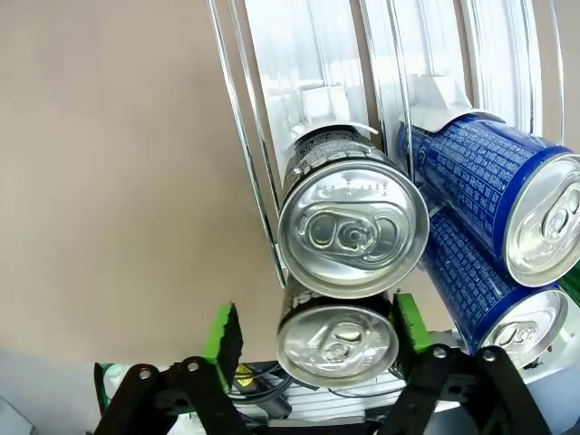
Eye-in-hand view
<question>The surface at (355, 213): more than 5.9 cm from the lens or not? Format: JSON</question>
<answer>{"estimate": true}</answer>
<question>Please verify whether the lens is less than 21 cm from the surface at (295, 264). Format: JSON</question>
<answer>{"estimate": true}</answer>
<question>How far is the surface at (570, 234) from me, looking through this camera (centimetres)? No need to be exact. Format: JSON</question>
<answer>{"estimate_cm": 9}</answer>
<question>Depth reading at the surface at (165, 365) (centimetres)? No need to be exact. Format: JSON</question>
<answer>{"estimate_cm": 32}</answer>
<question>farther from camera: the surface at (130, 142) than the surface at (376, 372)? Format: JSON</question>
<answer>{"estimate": true}</answer>
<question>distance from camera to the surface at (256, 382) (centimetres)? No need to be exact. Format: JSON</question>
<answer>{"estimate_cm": 51}</answer>
